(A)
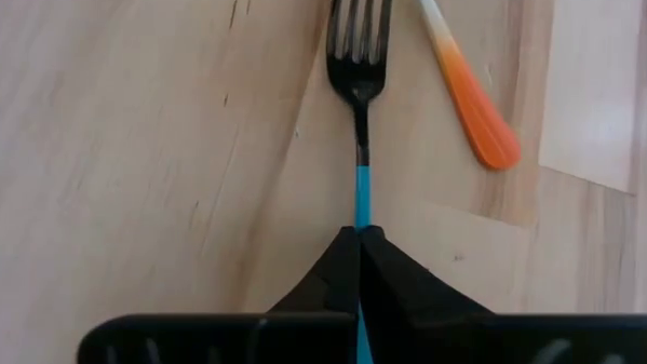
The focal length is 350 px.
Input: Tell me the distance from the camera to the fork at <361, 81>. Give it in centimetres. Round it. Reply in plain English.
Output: The fork at <361, 81> sits about 12 centimeters away.
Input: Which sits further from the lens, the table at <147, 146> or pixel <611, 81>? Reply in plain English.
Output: Farther: pixel <611, 81>
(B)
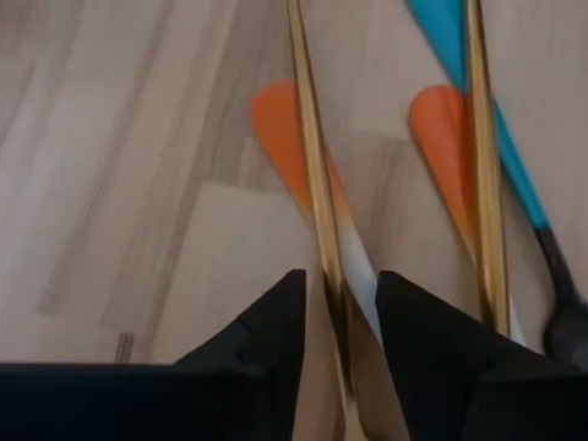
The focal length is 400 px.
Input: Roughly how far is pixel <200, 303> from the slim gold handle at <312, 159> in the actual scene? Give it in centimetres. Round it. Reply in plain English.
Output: 5 centimeters or so.
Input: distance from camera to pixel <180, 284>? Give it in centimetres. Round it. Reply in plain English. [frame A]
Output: It's about 11 centimeters away.
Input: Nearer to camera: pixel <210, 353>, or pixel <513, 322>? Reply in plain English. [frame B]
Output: Pixel <210, 353>, it seems.
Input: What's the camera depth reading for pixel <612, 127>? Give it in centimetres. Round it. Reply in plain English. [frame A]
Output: It's about 14 centimeters away.
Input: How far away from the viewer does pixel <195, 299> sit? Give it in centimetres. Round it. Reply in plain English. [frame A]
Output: Somewhere near 11 centimeters.
